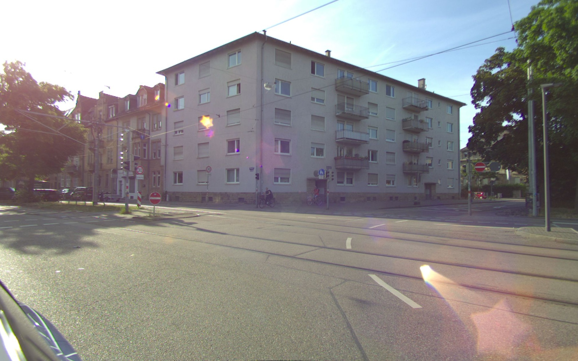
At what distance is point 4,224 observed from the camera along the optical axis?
11.7 meters

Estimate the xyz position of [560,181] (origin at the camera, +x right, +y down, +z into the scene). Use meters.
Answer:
(22.74, 0.19, 24.79)

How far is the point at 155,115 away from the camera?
126ft

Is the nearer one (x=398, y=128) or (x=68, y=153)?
(x=68, y=153)

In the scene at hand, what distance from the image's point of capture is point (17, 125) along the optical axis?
24825 mm

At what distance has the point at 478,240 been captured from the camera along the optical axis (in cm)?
834

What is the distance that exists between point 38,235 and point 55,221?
461cm

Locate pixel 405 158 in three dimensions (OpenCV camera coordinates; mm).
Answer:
(16441, -2830, 40926)

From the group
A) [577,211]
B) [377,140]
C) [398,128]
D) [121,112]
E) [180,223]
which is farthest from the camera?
[121,112]

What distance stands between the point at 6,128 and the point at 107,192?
67.0ft

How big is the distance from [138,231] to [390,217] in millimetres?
12477

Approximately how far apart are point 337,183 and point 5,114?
31481mm

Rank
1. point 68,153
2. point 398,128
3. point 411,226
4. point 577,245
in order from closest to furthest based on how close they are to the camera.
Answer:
1. point 577,245
2. point 411,226
3. point 68,153
4. point 398,128

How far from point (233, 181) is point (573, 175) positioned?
30.6 meters

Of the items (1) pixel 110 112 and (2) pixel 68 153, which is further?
(1) pixel 110 112

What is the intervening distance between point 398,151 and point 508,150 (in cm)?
1888

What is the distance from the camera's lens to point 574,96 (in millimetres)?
13068

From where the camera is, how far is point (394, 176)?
130 feet

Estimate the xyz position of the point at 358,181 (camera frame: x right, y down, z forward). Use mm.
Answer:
(8810, 282, 35661)

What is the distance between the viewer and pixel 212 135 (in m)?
31.7

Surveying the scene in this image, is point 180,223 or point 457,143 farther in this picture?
point 457,143

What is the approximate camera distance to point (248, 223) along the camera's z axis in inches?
477

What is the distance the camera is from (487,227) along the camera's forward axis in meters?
11.3
